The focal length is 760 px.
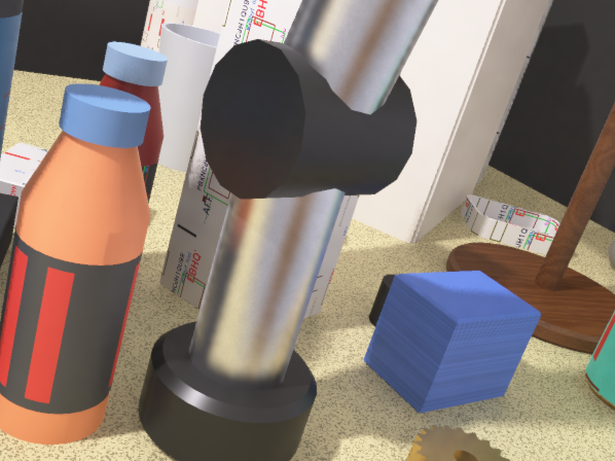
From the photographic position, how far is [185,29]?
64.9 centimetres

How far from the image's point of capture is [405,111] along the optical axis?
28.7 cm

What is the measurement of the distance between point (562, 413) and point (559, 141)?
0.613 meters

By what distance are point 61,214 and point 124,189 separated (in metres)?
0.024

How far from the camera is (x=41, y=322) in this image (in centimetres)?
27.6

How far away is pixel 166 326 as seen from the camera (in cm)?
40.4

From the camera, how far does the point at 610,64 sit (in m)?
0.933

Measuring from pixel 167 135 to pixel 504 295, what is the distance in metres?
0.323

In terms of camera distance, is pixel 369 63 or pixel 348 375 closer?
pixel 369 63

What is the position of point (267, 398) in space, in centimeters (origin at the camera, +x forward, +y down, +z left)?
(30.7, 6.8, 1.6)

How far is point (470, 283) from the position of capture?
42.7cm

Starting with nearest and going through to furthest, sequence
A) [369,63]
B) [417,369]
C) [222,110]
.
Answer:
[369,63] → [222,110] → [417,369]

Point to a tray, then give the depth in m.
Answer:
[509,231], 0.711 m

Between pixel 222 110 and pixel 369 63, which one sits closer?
pixel 369 63

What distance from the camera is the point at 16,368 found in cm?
28.5

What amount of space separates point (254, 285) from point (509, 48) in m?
0.469

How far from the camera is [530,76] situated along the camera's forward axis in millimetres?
1023

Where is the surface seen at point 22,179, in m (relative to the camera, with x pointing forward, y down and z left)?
(0.453, -0.030, 0.171)
